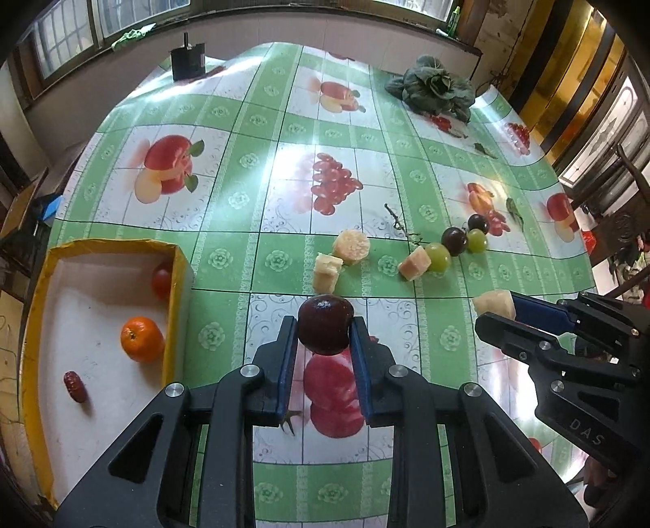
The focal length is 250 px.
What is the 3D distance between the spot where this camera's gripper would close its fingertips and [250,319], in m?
0.080

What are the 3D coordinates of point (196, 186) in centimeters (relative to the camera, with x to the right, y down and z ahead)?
(-13.4, -8.4, 23.3)

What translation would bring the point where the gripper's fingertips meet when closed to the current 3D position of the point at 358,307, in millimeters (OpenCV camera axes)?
(30, -1, 71)

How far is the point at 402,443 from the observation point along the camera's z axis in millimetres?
51

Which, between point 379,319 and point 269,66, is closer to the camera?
point 379,319

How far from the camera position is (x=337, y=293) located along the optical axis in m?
0.204

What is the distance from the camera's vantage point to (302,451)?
0.479ft

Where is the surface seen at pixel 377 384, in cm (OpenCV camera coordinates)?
(1.8, 3.9, 7.5)

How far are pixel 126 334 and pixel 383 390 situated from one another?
17.7 cm

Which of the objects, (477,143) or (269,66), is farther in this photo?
(477,143)

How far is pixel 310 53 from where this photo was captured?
35.0 cm

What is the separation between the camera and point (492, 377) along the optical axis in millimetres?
181

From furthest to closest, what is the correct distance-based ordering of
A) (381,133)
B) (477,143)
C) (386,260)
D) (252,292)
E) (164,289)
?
(477,143) → (381,133) → (386,260) → (252,292) → (164,289)

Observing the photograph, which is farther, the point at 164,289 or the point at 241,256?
the point at 241,256

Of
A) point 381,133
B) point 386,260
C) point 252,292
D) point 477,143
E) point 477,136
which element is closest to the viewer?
point 252,292

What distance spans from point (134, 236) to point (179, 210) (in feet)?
0.184

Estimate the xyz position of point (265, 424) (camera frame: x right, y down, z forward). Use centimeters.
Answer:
(-1.8, 5.1, 6.7)

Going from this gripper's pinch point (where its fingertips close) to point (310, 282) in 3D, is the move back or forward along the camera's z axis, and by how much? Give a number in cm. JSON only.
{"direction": "forward", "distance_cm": 7.6}

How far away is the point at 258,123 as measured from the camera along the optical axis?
27.5cm

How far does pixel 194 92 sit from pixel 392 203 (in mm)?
298

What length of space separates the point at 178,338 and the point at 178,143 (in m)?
0.218

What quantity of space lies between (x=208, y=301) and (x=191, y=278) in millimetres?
25

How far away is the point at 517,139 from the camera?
1.137 feet

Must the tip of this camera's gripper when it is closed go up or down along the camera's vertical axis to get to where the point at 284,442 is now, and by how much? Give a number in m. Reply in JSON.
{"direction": "down", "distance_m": 0.094}

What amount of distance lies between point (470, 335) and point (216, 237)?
25.5 cm

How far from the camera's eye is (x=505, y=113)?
1.180 feet

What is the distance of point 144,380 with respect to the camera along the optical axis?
0.149 metres
